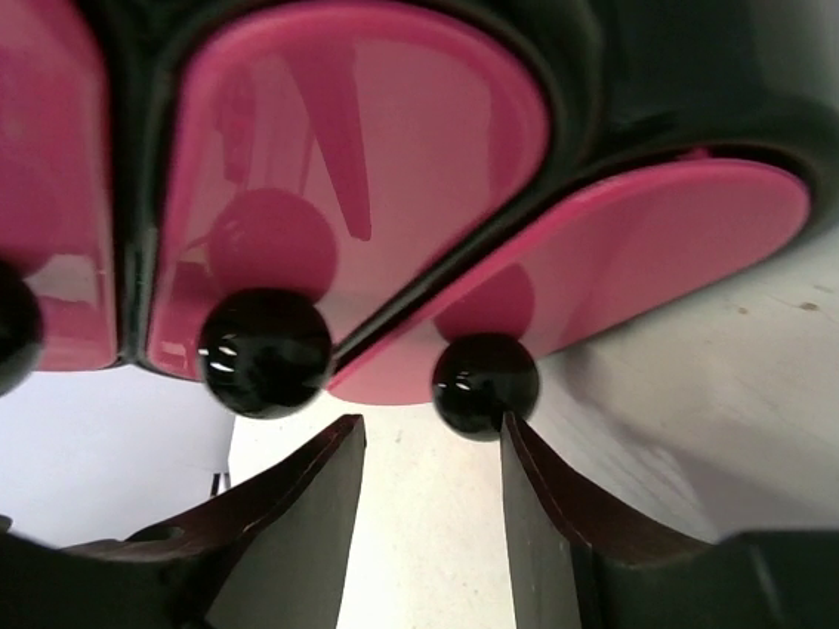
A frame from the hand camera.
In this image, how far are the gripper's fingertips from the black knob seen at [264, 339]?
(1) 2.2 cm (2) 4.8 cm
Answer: (2) 4.8 cm
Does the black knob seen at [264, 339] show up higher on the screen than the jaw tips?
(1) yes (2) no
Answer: (1) yes
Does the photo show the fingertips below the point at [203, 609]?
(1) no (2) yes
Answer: (1) no
